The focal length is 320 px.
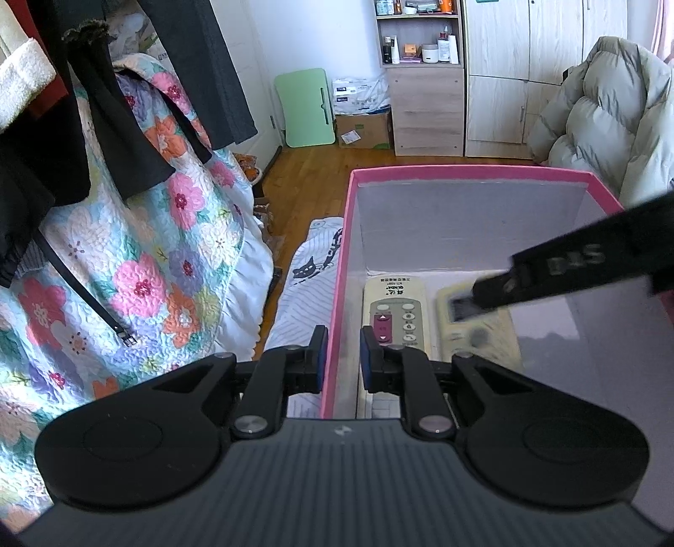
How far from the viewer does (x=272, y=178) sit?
203.7 centimetres

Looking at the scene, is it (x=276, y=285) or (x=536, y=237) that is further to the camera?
(x=276, y=285)

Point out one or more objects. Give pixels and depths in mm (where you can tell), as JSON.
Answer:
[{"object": "cat-print cloth", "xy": [302, 285], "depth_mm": 292}, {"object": "puffy coat", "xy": [598, 118]}, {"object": "pink box", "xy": [462, 169]}, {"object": "green folding board", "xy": [304, 110], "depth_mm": 2155}, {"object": "floral quilt", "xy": [147, 274], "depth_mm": 632}, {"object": "white remote", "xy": [396, 316], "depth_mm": 236}]

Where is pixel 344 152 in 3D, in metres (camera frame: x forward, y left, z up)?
(2.148, -0.057, 0.770)

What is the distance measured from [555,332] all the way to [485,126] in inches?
72.95

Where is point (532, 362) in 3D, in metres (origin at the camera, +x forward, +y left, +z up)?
(0.201, -0.156, -0.082)

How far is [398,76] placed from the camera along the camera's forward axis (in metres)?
1.592

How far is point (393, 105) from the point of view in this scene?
1.744m

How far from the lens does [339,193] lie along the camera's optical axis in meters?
1.776

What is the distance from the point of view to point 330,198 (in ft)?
5.749

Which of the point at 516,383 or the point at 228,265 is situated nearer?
the point at 516,383

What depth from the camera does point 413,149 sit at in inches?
76.26

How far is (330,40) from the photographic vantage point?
172.3cm

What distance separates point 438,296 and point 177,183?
85.8 centimetres

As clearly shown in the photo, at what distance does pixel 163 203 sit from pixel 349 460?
2.987 feet

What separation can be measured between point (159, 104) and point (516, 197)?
0.907 metres

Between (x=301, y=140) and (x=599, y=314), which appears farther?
(x=301, y=140)

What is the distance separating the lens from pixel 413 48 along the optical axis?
1.539 m
